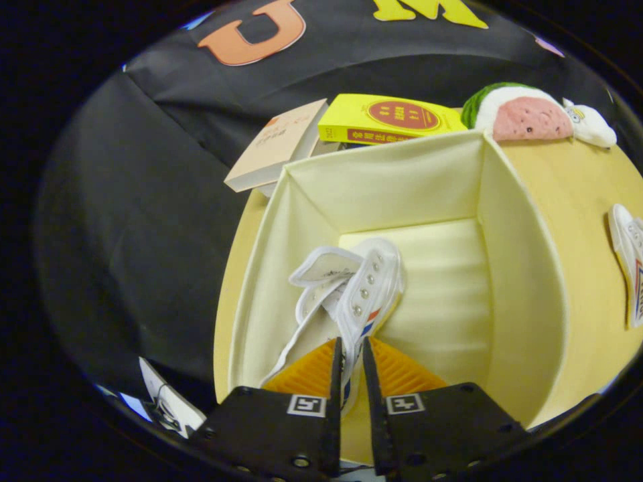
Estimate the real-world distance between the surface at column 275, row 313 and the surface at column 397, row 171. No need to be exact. 17 cm
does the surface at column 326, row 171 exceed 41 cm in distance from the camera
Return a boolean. false
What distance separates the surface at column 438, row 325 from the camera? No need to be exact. 18 cm
